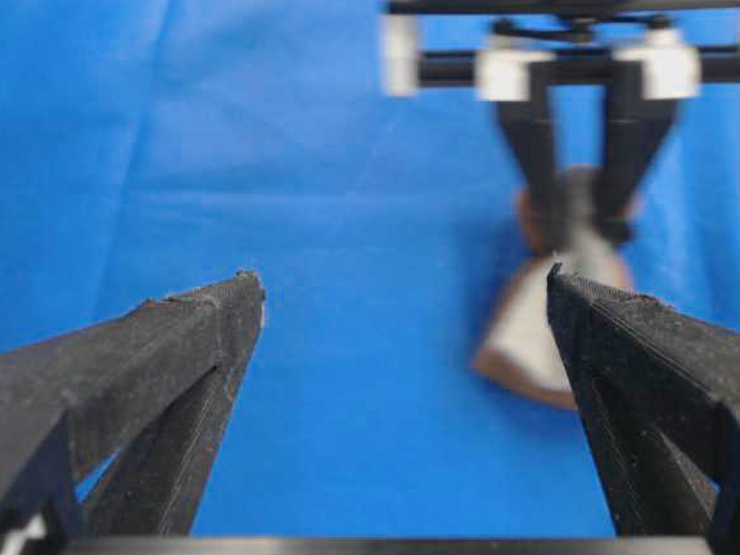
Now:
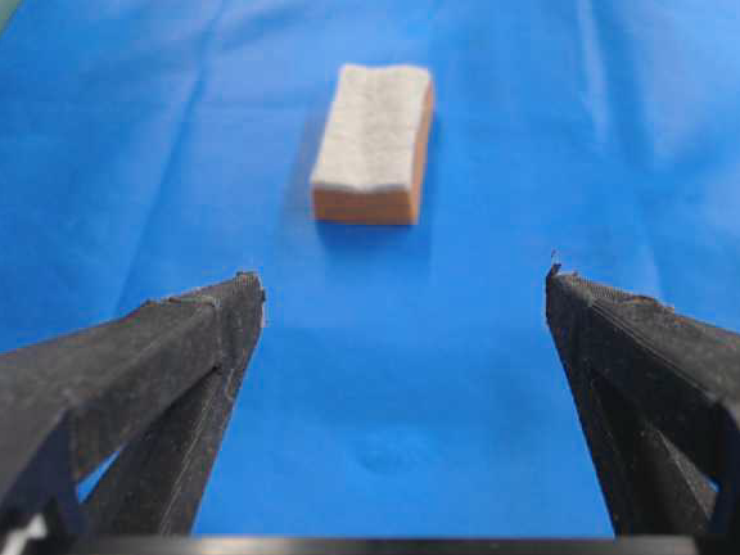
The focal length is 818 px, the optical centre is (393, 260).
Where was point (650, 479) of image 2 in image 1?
on the gripper
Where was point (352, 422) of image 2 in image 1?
out of view
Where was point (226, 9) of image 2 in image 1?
[173, 18]
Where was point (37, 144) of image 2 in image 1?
out of view
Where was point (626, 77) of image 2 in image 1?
[712, 148]
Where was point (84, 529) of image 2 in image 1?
on the gripper
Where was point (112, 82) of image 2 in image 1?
[24, 146]
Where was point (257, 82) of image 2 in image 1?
[215, 148]
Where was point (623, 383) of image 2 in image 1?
on the gripper
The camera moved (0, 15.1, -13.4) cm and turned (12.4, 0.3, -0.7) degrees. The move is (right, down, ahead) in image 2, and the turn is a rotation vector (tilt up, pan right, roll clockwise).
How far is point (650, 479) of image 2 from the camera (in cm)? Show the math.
Same point in image 1: it moves with the camera, so can't triangulate
Estimated depth ≈ 12.6 cm
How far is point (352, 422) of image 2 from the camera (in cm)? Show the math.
Same point in image 1: out of view, so can't triangulate
Estimated depth ≈ 37.4 cm
